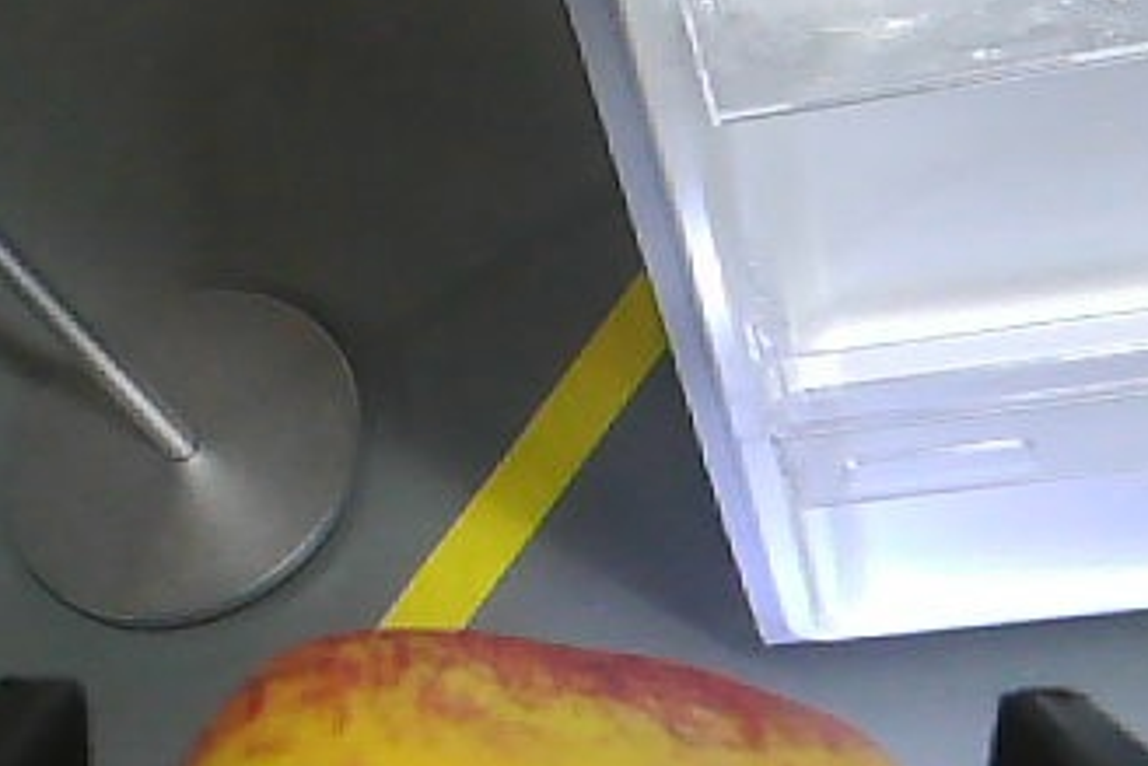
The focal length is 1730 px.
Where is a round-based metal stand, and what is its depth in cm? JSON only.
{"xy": [138, 536], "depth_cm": 123.8}
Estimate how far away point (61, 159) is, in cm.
148.6
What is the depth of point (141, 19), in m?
1.554
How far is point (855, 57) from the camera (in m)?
0.476
